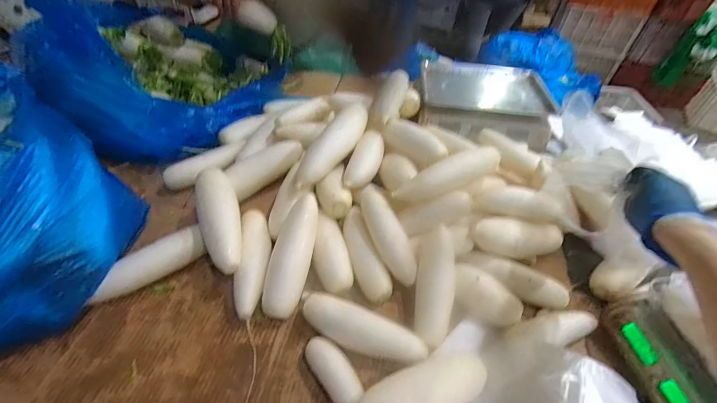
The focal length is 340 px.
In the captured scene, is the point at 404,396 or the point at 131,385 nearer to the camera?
the point at 404,396

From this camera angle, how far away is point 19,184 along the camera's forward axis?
1.623 feet

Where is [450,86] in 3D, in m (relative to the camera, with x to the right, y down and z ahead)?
(0.254, -0.315, 0.945)

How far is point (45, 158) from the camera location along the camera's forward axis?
52.7 cm

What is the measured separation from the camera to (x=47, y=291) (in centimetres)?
50.9

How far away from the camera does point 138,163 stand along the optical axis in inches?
31.16

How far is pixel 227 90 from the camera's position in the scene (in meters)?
1.020

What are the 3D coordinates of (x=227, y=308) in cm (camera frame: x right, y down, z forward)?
(-22.1, 18.1, 58.2)

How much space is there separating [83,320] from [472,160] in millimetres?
700

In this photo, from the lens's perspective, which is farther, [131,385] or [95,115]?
[95,115]

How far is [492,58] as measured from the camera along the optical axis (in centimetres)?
221.9

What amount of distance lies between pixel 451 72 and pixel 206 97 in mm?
712

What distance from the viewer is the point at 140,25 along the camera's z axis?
966mm

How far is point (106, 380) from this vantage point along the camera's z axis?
1.650 feet

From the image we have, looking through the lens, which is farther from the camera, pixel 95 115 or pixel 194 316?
pixel 95 115

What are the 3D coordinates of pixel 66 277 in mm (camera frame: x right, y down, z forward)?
(-444, 116, 524)

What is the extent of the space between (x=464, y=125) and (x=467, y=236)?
37.2cm

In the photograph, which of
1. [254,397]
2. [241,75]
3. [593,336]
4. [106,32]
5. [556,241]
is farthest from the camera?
[241,75]

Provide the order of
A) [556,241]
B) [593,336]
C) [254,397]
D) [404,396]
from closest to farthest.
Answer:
[404,396]
[254,397]
[593,336]
[556,241]

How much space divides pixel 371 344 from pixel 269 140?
50.1 cm

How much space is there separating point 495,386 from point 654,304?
0.931 feet

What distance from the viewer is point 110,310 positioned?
56.8 centimetres

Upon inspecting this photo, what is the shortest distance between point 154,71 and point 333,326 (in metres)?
0.893
